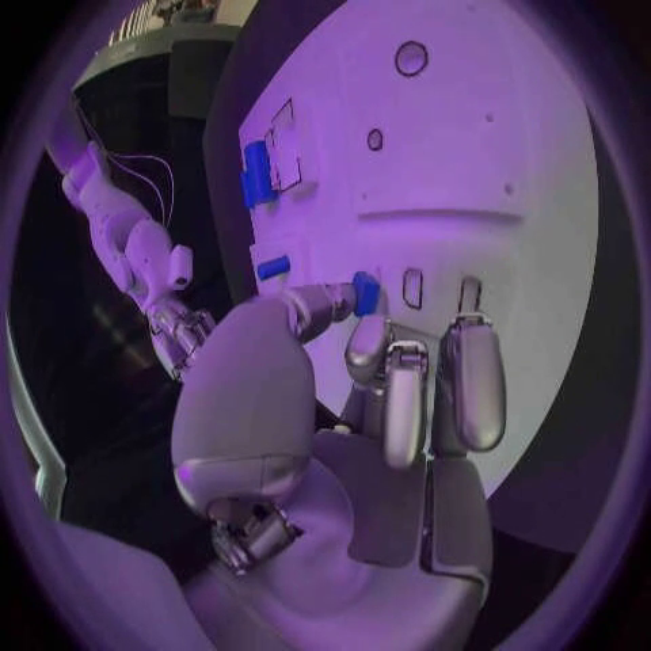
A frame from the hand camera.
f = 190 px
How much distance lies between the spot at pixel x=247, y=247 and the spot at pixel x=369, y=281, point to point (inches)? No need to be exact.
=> 9
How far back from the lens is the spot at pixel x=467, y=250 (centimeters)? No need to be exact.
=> 9
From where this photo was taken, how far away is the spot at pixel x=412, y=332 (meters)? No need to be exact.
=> 0.13
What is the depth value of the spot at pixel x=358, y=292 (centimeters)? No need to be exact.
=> 13
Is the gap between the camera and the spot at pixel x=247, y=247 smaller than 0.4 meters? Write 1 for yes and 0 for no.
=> 1
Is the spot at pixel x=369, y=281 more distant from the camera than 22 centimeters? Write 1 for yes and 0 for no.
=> 0
